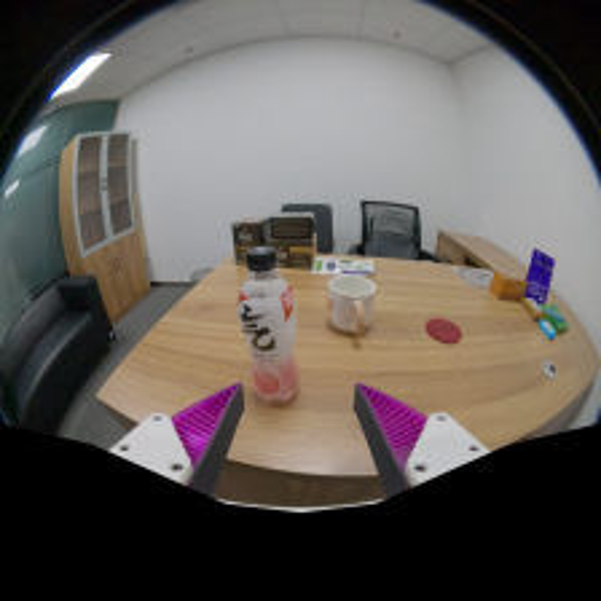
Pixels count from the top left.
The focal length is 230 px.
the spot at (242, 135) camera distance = 153 centimetres
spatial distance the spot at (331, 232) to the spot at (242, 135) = 111 centimetres
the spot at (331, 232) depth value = 159 centimetres
